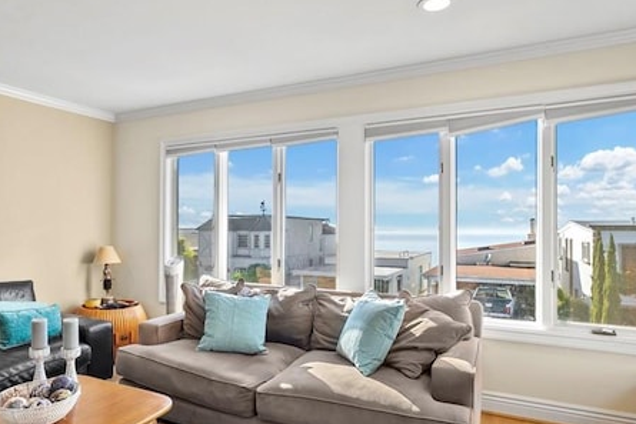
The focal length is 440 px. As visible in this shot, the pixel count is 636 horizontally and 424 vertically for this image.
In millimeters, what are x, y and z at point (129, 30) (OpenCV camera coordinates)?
(-1170, -1120, 2667)

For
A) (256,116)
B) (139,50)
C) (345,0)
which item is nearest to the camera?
(345,0)

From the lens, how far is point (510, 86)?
324 centimetres

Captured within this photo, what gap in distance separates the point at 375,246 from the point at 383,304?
924 mm

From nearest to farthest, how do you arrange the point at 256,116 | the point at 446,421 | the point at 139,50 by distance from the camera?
1. the point at 446,421
2. the point at 139,50
3. the point at 256,116

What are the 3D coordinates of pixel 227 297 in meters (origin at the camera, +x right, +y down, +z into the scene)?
(-0.65, 0.62, 3.09)

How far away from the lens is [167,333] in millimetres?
3110

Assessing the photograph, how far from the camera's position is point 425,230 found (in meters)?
3.50

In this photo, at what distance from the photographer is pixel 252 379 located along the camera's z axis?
8.07 feet

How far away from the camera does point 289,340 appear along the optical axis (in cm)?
312

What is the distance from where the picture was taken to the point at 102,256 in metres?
4.17

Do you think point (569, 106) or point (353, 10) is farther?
point (569, 106)

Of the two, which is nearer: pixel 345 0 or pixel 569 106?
pixel 345 0

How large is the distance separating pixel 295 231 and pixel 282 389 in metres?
1.78

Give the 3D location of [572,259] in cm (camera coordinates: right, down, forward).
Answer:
(169, 32, 316)

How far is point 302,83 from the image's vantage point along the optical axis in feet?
12.4

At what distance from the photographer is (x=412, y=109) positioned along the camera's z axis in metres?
3.47

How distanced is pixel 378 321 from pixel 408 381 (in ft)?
1.25

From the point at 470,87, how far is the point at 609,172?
3.42 feet

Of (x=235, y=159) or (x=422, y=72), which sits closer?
(x=422, y=72)

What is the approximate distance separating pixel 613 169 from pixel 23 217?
4534mm

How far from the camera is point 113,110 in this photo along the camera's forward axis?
448 centimetres

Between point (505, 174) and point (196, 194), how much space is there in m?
2.75
